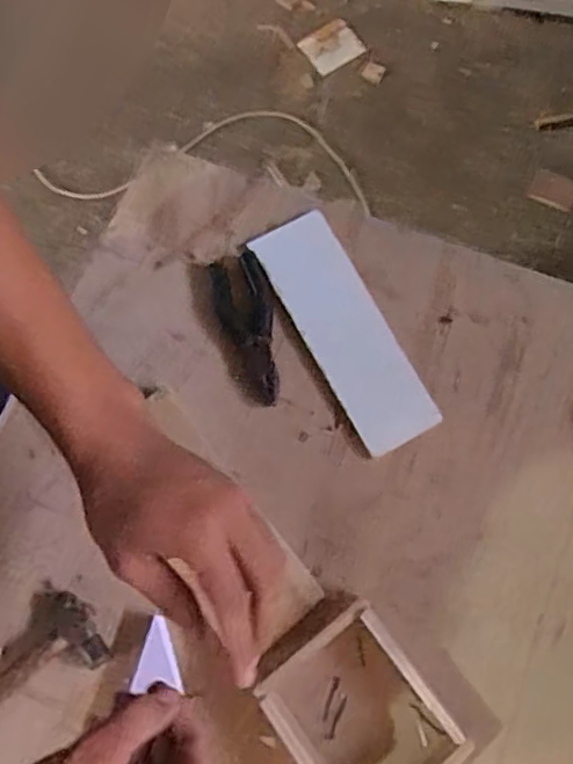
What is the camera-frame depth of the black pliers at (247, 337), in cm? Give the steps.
Edges: (222, 258), (275, 405)
Actual size parallel to the image plane ~ 14.6 cm
Size in pixels = sqrt((275 - 222)**2 + (405 - 258)**2) = 156 px
Focal length ~ 650 px
Distance from the camera = focal length * actual size / size in pixels = 650 * 14.6 / 156 = 60.8 cm
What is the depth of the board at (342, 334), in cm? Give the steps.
Edges: (281, 225), (408, 443)
Actual size parallel to the image plane ~ 23.2 cm
Size in pixels = sqrt((408 - 281)**2 + (443 - 225)**2) = 252 px
Distance from the camera = focal length * actual size / size in pixels = 650 * 23.2 / 252 = 59.8 cm
